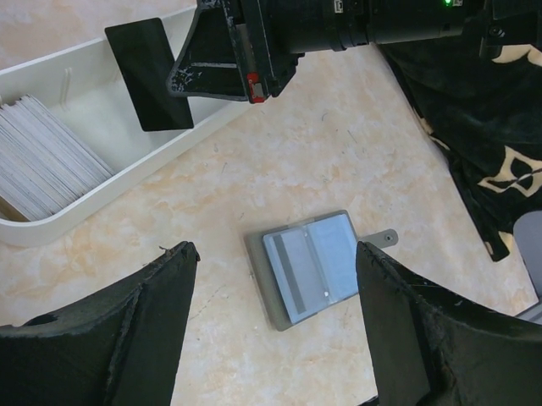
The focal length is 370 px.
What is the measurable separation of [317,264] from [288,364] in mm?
112

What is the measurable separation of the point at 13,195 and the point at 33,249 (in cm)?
6.4

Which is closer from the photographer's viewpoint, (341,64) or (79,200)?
(79,200)

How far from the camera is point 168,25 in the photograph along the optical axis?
343 mm

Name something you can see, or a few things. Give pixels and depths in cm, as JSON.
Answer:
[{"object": "card holder", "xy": [310, 266], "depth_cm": 41.4}, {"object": "black credit card", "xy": [148, 74], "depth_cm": 28.8}]

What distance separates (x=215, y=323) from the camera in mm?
348

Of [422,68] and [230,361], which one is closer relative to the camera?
[230,361]

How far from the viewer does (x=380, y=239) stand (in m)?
0.46

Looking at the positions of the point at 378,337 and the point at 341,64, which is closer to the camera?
the point at 378,337

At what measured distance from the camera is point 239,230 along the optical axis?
0.39 meters

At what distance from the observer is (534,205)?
0.68m

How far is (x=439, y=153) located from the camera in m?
0.66

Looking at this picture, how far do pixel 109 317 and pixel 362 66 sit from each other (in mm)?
626

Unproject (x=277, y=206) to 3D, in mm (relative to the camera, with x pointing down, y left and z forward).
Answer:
(5, -7, 429)

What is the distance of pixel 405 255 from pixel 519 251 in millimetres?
344

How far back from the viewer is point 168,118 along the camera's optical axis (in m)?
0.30

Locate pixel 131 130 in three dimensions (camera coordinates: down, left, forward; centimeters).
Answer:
(-7.2, 13.8, 36.3)

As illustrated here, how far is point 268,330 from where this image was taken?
1.227 feet
